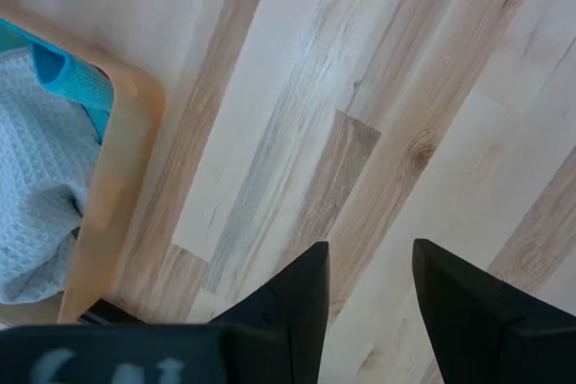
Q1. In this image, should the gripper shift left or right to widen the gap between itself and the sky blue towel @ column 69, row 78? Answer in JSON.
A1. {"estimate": "right"}

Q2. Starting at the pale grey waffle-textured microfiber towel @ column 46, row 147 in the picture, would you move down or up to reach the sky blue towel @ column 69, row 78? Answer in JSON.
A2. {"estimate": "up"}

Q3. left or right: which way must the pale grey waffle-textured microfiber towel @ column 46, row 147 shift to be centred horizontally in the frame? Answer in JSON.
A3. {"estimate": "right"}

